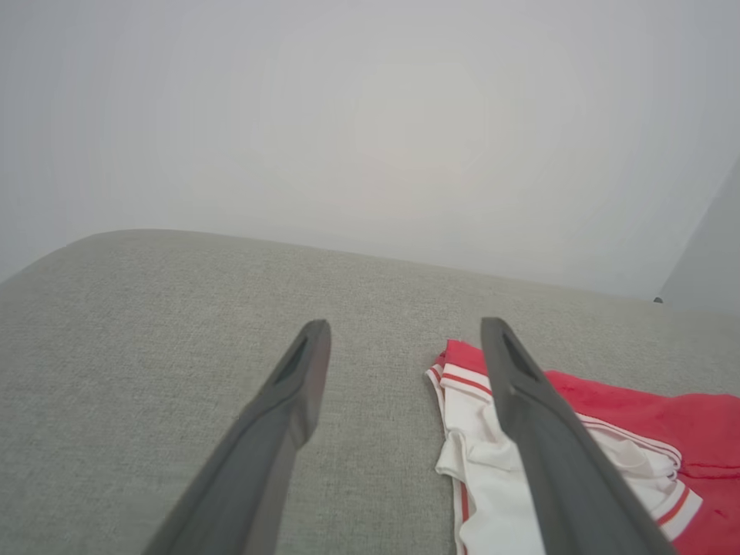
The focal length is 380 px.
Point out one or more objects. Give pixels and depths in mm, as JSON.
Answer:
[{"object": "garment", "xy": [688, 448], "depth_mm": 230}]

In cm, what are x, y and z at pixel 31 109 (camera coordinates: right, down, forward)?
(-52.0, -25.9, 62.0)

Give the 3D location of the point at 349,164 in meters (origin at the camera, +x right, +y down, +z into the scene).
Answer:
(-0.031, -0.183, 0.626)

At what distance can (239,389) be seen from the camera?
10.10 inches

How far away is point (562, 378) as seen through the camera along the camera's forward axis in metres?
0.269

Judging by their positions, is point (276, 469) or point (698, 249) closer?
point (276, 469)

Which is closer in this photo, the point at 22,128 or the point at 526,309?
the point at 526,309

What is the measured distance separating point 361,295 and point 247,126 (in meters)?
0.389

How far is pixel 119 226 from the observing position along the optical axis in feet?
2.320

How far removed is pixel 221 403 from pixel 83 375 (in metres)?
0.097

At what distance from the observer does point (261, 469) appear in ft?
0.218

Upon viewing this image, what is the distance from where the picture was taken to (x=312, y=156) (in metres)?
0.624

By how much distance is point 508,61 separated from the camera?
534 millimetres

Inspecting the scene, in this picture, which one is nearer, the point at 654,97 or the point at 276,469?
the point at 276,469

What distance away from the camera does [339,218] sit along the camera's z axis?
2.210 feet

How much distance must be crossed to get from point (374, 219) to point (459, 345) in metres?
0.430

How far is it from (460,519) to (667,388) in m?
0.238

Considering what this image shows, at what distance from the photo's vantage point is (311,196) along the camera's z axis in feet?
2.157
